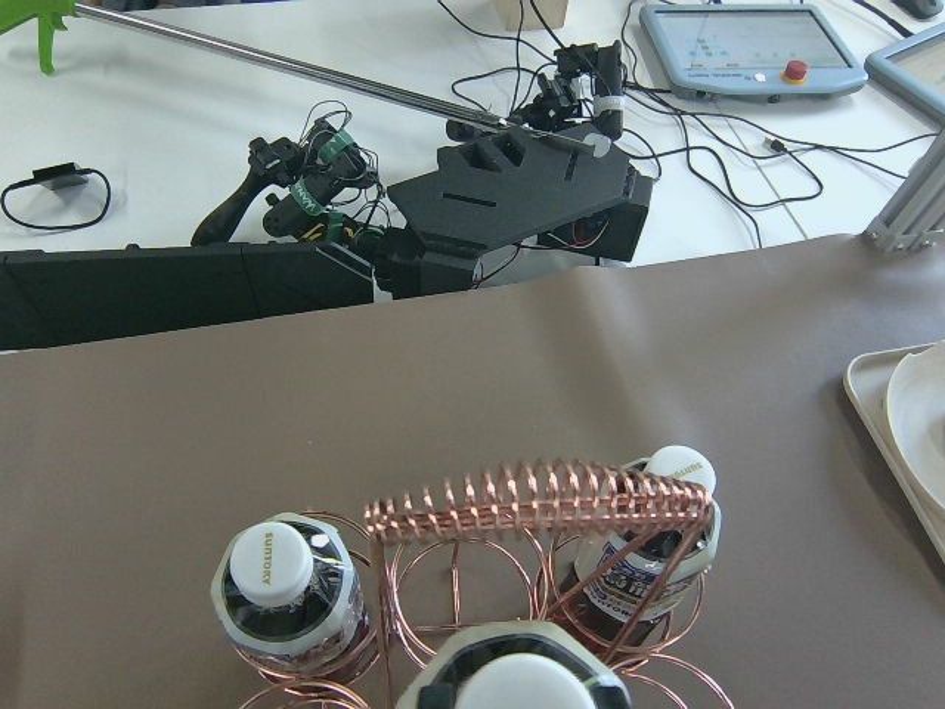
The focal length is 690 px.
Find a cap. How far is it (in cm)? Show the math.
Location: (270, 557)
Edges: (270, 522), (270, 606)
Span in the image = 606 − 522 = 84 px
Actual span ≈ 3.9 cm
Depth = focal length × actual span / span in the image = 690 × 3.9 / 84 = 32.0 cm
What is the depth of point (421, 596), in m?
0.503
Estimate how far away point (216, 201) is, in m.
0.799
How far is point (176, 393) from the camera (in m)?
0.557
